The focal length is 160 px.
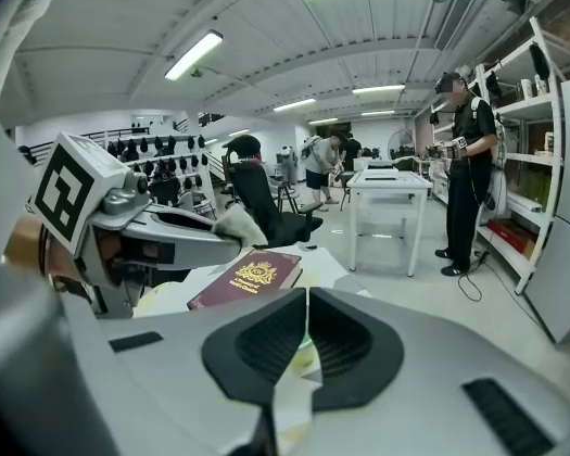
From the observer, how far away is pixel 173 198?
2.597m

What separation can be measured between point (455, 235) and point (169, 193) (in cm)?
379.5

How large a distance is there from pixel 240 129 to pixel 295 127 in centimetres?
193.1

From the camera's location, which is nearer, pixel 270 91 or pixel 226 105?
pixel 270 91

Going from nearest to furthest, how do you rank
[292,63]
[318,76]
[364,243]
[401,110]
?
[364,243] < [292,63] < [318,76] < [401,110]

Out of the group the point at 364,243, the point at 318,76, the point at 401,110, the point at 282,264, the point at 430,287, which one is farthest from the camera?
the point at 401,110

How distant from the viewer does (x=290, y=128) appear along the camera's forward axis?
4.328 metres

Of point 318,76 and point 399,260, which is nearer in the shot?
point 399,260

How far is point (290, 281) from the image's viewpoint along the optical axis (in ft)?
1.140

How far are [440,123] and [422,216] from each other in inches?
117.51

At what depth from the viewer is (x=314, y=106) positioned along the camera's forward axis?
4.138m

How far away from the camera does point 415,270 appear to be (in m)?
1.164

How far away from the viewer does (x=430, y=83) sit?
81.17 inches

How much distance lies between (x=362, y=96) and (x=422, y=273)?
476.4cm

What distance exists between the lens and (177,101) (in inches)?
115.36

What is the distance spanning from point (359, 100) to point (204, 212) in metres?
5.088

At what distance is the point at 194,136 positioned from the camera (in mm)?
3034

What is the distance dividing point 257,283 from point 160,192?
2902mm

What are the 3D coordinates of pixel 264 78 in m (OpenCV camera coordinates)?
(-0.515, -2.912, 2.490)

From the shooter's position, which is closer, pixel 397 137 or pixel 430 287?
pixel 430 287

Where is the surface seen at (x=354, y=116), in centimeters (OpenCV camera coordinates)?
(204.3, -337.3, 398.7)

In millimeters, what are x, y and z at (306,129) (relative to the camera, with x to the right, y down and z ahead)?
(623, -3097, 4575)

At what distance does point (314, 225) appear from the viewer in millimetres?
1346
